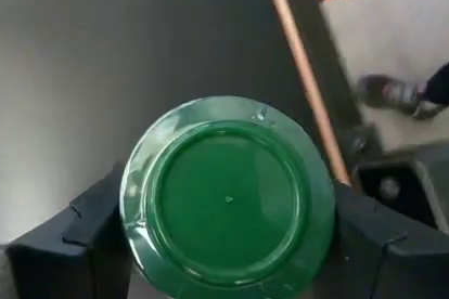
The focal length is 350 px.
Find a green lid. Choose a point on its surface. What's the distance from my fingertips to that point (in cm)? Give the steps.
Where the fingertips would meet: at (209, 180), depth ≈ 11.0 cm
Green lid: at (228, 202), depth ≈ 6.8 cm
Forward = object depth − fingertip depth = 6.8 − 11.0 = -4.2 cm
Right of the fingertips ≈ 0.0 cm
Down from the fingertips ≈ -0.3 cm
Distance = √(forward² + right² + down²) = √((-4.2)² + 0.0² + (-0.3)²) = 4.2 cm
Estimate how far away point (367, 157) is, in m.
0.17
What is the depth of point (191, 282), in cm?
6.7
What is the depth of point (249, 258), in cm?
6.7
